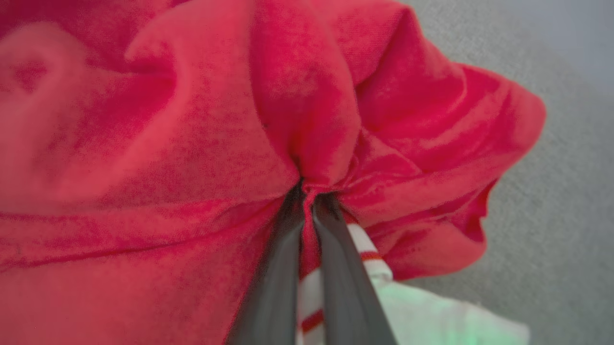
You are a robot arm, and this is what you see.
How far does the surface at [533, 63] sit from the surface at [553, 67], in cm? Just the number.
1.5
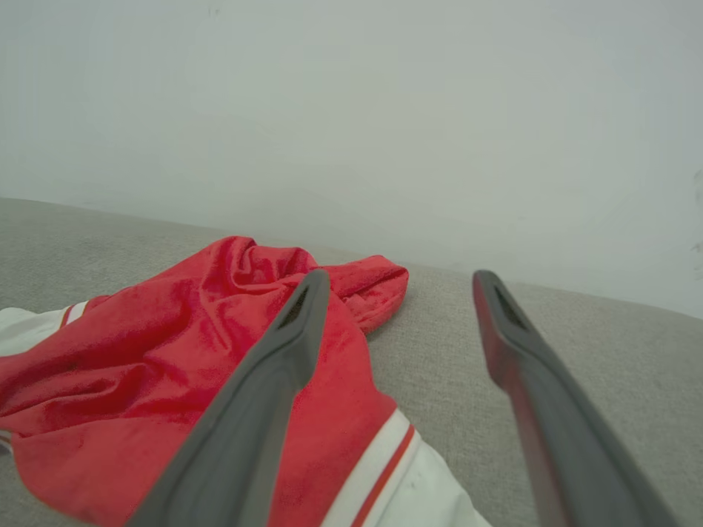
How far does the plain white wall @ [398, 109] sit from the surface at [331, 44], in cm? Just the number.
12.7
